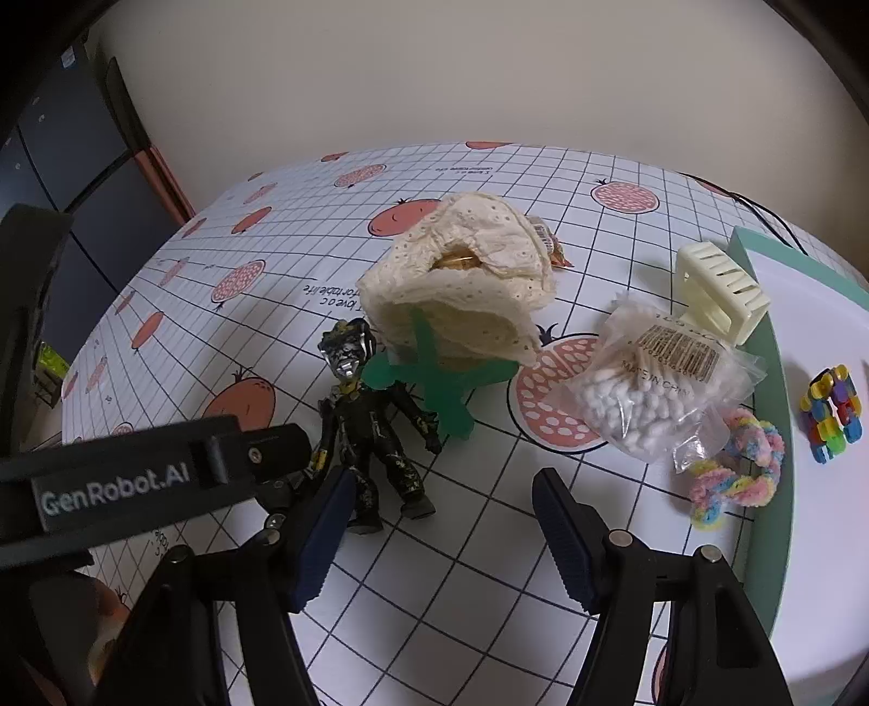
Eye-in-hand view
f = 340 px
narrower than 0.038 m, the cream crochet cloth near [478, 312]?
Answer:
no
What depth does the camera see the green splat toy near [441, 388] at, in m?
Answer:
0.137 m
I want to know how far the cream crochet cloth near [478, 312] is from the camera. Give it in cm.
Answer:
12.4 cm
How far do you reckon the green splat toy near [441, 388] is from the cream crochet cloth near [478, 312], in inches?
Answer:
1.4 in
